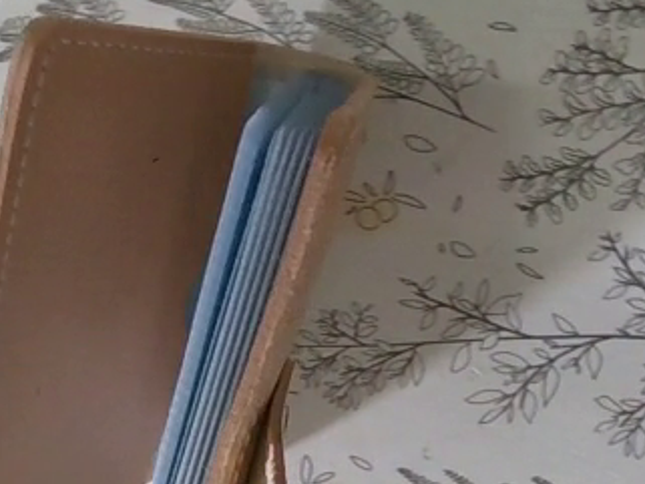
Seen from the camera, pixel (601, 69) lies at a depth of 5.9 inches.
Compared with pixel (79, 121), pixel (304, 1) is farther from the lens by 1.8 inches.
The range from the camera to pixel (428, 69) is 6.2 inches.
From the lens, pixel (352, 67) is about 6.3 inches away.
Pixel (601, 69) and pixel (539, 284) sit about 1.7 inches from each other.
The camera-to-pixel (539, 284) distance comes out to 6.4 inches.
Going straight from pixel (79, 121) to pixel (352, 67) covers 2.6 inches.
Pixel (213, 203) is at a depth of 6.2 inches.
